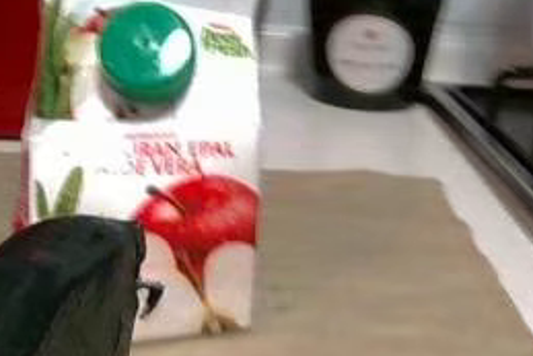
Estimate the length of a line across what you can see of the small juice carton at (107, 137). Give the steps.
Real size: about 6.6 cm
Endpoints: (23, 137), (260, 137)
Size in pixels = 260 - 23 = 237 px
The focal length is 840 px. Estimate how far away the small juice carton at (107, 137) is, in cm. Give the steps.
Distance = focal length * real size / size in pixels = 840 * 6.6 / 237 = 23.4 cm
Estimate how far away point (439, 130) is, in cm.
55.0
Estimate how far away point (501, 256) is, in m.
0.349
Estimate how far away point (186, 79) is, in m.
0.240
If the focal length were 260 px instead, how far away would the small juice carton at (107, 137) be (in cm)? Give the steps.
Distance = focal length * real size / size in pixels = 260 * 6.6 / 237 = 7.2 cm
